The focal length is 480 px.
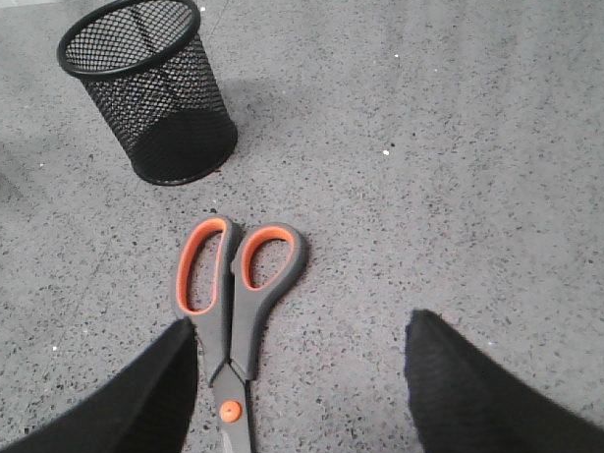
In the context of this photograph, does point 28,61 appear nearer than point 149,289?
No

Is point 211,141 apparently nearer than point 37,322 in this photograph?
No

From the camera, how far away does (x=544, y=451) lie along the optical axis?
61mm

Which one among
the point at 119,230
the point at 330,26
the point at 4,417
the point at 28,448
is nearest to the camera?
the point at 28,448

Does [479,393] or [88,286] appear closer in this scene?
[479,393]

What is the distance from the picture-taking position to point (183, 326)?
0.106 metres

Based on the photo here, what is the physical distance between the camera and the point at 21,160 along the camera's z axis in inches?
15.71

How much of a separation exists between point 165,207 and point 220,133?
65 mm

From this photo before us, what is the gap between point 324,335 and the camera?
0.826 ft

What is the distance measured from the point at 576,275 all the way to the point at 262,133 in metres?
0.227

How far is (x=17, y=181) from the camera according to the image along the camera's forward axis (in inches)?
15.06

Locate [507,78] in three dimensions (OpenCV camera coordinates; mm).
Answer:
(148, -107, 348)

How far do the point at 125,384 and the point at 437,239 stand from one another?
219mm

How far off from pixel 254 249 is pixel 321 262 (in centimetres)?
4.2

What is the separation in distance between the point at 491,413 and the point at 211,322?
0.662ft

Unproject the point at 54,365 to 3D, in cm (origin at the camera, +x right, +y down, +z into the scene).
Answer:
(-13.8, 7.7, 27.2)

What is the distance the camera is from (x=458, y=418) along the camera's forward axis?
0.084 meters

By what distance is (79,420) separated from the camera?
0.241 ft

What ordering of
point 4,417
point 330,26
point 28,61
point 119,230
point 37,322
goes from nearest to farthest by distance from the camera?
1. point 4,417
2. point 37,322
3. point 119,230
4. point 330,26
5. point 28,61

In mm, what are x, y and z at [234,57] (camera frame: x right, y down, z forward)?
(-62, -154, 438)

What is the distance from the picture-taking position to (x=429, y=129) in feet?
1.085

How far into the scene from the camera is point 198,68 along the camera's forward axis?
0.302 m

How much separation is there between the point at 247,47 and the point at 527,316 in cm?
33.6
